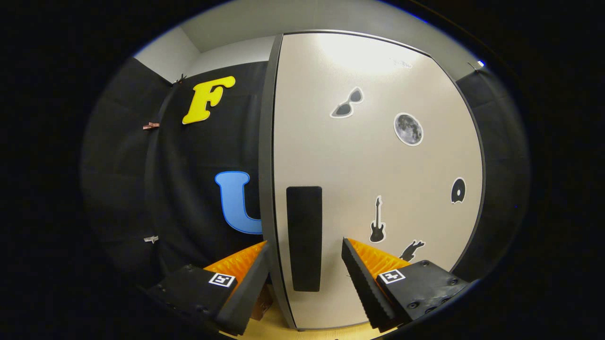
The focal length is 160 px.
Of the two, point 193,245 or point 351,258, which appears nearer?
point 351,258

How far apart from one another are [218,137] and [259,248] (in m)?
0.643

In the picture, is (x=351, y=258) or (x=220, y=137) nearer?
(x=351, y=258)

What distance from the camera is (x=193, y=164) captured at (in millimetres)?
579

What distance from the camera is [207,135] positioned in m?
0.590

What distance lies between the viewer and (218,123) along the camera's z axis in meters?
0.596

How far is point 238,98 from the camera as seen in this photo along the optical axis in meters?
0.608

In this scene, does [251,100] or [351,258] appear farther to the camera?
[251,100]

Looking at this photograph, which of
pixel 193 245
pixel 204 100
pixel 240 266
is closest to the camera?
pixel 240 266

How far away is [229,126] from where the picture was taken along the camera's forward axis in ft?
1.968

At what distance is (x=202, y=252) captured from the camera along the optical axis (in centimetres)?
50.2

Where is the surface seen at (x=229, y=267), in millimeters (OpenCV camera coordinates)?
(-55, 78, 80)

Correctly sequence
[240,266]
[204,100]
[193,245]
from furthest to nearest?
[204,100], [193,245], [240,266]

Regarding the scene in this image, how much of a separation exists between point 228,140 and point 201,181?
245 millimetres

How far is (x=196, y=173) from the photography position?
57.7cm

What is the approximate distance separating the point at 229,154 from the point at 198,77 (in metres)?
0.708

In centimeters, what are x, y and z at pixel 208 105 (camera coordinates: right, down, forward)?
(-49.0, -40.0, 59.4)

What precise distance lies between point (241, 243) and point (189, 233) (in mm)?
291

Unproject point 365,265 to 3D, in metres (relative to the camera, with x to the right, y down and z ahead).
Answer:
(0.045, 0.076, 0.085)

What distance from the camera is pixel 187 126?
1.904 ft

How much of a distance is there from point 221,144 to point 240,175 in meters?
0.191

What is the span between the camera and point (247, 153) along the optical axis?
59.9 cm

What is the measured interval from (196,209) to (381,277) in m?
0.746
